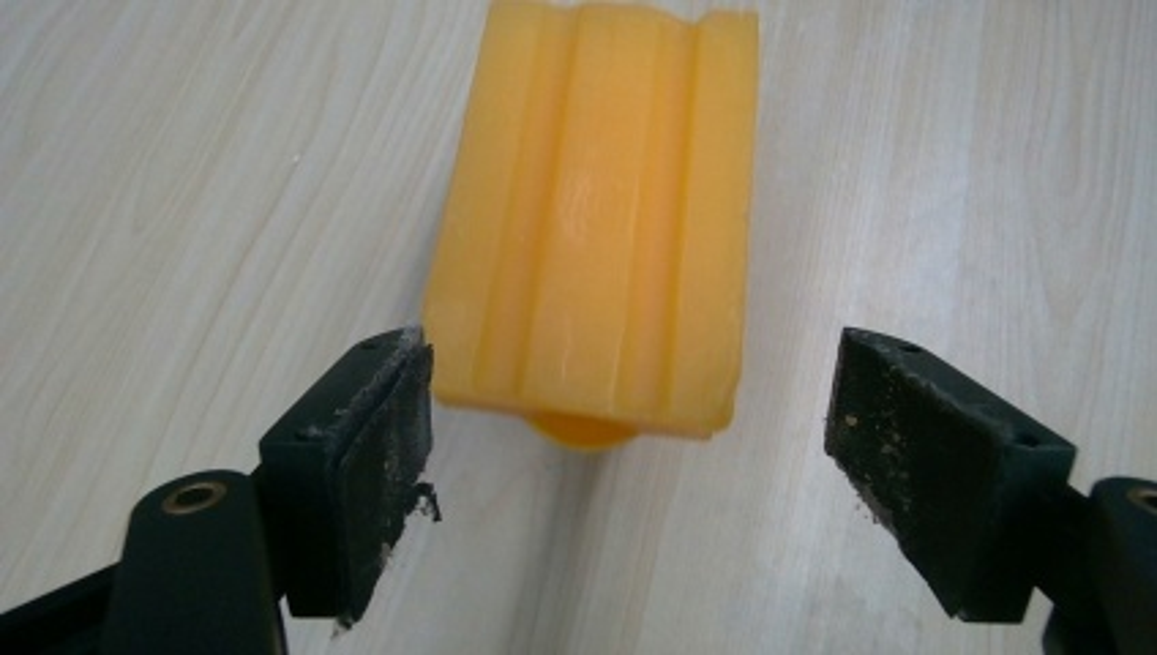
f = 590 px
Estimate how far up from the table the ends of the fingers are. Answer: Approx. 96 millimeters.
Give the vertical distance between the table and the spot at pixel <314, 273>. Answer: Approx. 0 millimeters.
